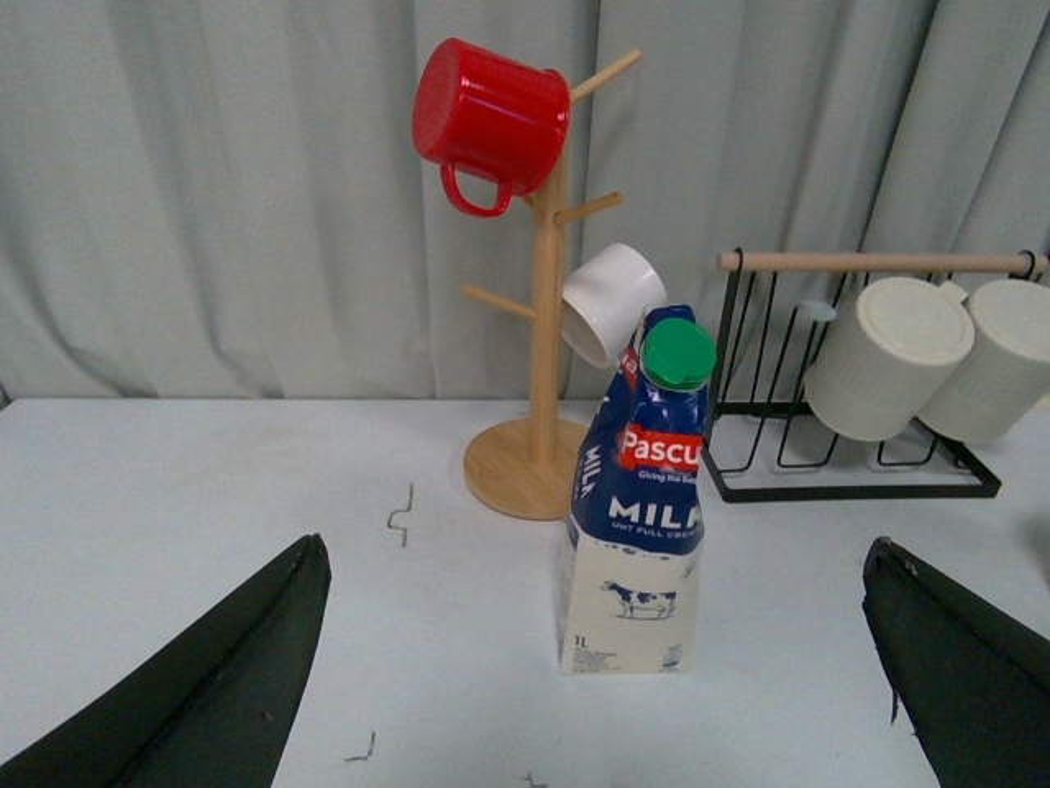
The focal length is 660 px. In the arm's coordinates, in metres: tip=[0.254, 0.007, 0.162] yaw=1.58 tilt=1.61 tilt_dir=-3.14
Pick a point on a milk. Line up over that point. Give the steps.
Milk: at (640, 493)
Spot straight below the gripper: below the image
Gap right in the image ≈ 0.050 m
Gap up in the image ≈ 0.168 m
Image right, in the arm's axes = (cos(yaw), sin(yaw)) = (cos(1.58), sin(1.58)) = (-0.009, 1.000)
Image up, in the arm's axes = (-sin(yaw), cos(yaw)) = (-1.000, -0.009)
Move = gap right × image right + gap up × image up = 0.050 × (-0.009, 1.000) + 0.168 × (-1.000, -0.009) = (-0.168, 0.048) m
Goal = tip + move = (0.254, 0.007) + (-0.168, 0.048) = (0.086, 0.055) m
Distance to move = √((-0.168)² + 0.048²) = 0.175 m
Already lined up (within 0.02 m)? 0.175 ≥ 0.02, so no
